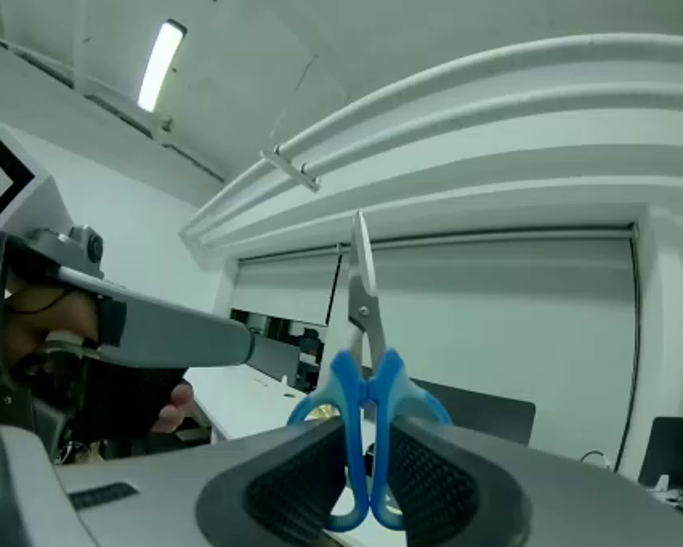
The point at (497, 235) and the point at (377, 89): which one is nearer to the camera? Answer in a sentence.
Answer:
The point at (497, 235) is nearer.
Quick one: the point at (295, 376) nearer the lens than the scissors?
Answer:
nope
